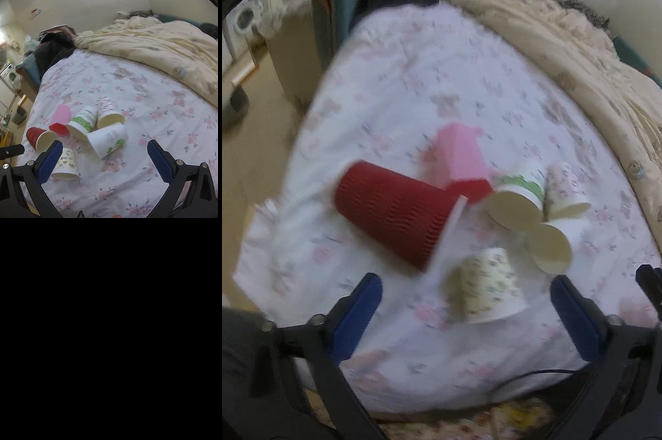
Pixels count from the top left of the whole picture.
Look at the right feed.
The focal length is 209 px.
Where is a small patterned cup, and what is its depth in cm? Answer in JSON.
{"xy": [485, 287], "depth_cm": 19.5}
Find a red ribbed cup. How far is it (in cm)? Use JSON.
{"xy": [397, 210], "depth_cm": 17.0}
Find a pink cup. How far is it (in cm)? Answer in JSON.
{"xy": [461, 162], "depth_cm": 21.9}
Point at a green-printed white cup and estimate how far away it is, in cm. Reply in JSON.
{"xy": [519, 200], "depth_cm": 23.1}
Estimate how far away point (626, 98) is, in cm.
47.9
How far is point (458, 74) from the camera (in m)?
0.340
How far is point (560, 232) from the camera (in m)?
0.227
